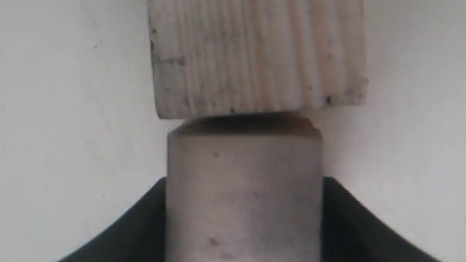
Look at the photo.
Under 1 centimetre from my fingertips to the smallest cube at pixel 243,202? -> no
